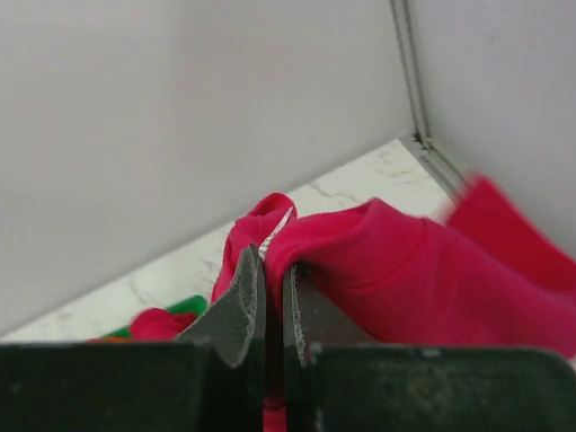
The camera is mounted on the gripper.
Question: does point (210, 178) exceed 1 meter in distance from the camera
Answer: no

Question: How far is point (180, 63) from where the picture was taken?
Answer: around 0.678 meters

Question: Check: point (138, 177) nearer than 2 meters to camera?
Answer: yes

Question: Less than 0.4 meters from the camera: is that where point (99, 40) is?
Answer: no

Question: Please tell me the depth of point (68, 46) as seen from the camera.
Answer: around 0.613 meters

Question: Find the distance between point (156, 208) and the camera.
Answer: around 0.842 meters

